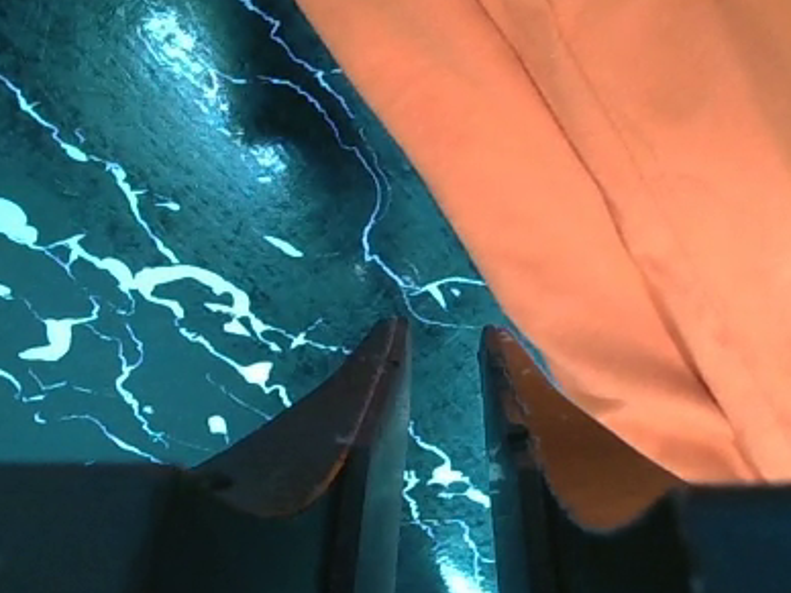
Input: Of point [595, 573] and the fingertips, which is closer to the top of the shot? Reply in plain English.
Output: The fingertips are closer to the top edge than point [595, 573].
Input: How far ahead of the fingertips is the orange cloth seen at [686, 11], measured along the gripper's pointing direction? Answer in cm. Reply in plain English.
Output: 6.4 centimeters more.
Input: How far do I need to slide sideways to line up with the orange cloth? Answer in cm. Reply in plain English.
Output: From here, 5.0 centimeters to the right.
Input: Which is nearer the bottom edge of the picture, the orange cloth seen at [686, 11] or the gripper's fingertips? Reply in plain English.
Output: The gripper's fingertips are nearer the bottom of the picture than the orange cloth seen at [686, 11].
